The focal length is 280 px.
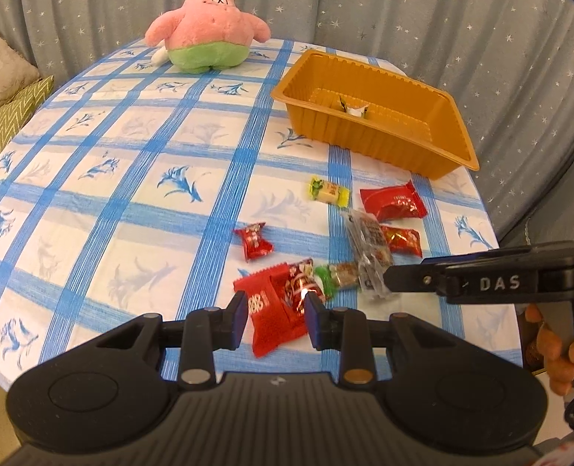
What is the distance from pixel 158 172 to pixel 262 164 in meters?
0.123

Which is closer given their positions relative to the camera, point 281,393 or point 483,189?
point 281,393

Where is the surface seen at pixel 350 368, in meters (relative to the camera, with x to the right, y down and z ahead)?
(0.016, 0.035, 0.064)

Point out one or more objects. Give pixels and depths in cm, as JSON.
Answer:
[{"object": "pink plush star", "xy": [207, 35], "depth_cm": 37.2}, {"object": "flat red packet", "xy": [270, 314], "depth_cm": 19.2}, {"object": "shiny candy", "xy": [298, 284], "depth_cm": 21.9}]

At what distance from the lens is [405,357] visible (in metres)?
0.068

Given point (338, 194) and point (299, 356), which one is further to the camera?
point (338, 194)

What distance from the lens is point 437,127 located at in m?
0.399

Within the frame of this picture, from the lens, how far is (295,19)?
59.0cm

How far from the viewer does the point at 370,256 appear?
0.225 metres

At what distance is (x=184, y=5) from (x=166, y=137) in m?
0.288

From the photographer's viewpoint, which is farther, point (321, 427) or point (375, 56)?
point (375, 56)

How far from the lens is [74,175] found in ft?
0.899

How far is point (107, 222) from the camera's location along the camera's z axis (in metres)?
0.245

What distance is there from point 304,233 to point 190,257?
110 mm

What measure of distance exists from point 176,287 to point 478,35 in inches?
40.76

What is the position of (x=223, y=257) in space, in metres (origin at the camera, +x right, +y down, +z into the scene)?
(-0.056, 0.021, 0.242)

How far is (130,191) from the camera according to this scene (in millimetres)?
272

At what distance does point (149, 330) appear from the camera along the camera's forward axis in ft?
0.259
